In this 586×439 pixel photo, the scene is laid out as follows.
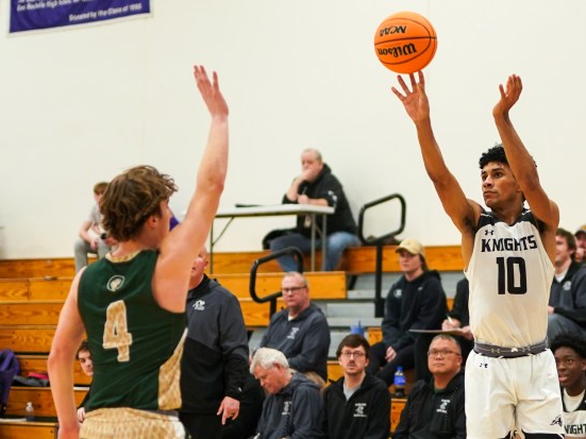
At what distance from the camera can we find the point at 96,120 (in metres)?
26.1

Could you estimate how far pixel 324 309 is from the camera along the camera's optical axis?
2007cm

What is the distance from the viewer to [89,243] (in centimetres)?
2294

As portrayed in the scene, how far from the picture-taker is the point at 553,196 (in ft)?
65.4

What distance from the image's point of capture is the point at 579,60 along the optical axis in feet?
66.0

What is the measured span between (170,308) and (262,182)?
17.9m

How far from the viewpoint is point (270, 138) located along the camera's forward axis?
23758 mm

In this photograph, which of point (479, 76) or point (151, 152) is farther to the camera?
point (151, 152)

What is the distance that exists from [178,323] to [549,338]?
28.7ft

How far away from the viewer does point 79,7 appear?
26705 mm

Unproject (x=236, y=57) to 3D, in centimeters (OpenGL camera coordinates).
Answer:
(-79, 228, -2443)

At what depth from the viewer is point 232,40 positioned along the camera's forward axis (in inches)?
967

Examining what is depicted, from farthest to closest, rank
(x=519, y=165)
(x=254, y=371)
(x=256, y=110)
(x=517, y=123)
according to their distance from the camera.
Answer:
(x=256, y=110)
(x=517, y=123)
(x=254, y=371)
(x=519, y=165)

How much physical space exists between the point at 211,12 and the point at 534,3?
19.2ft

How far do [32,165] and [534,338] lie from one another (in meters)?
18.7

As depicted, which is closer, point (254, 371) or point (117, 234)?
point (117, 234)

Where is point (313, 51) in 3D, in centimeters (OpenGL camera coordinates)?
(27, 227, -2344)

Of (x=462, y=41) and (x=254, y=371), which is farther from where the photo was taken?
(x=462, y=41)

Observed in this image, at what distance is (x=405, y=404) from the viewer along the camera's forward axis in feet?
47.7

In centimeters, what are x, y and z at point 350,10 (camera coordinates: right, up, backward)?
(76, 278, -2303)

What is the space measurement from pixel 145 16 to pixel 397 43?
15426mm

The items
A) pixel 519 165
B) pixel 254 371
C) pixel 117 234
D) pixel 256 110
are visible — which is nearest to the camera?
pixel 117 234

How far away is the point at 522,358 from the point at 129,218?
11.6ft
